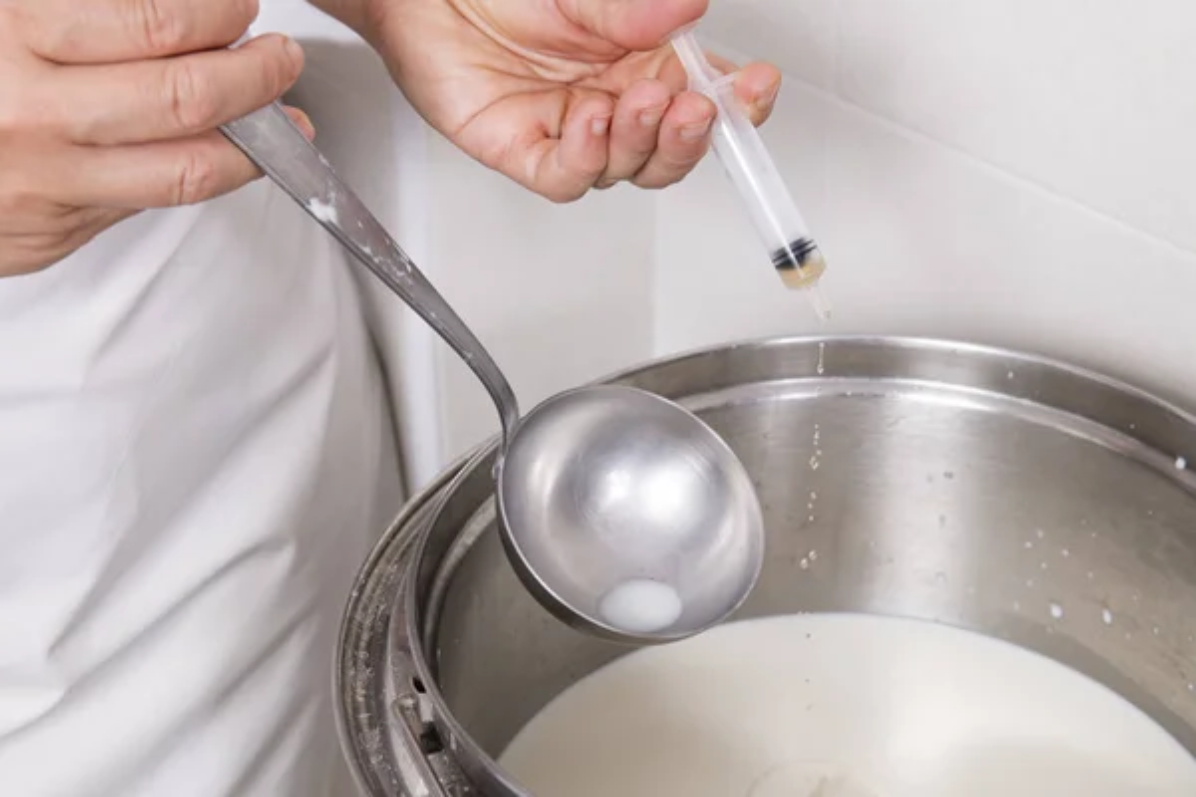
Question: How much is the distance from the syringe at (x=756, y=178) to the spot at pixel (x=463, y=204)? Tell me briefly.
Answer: Estimated: 0.20m.

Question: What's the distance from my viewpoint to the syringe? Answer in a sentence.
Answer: Its depth is about 0.66m.

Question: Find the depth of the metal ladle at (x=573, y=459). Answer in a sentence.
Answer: I'd say 0.68m.

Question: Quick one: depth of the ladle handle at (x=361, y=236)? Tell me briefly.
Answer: Roughly 0.61m.

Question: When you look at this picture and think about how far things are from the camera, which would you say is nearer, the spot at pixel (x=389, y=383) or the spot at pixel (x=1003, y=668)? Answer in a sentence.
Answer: The spot at pixel (x=1003, y=668) is in front.

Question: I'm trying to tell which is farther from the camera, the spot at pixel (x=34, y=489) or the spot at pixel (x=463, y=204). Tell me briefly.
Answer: The spot at pixel (x=463, y=204).

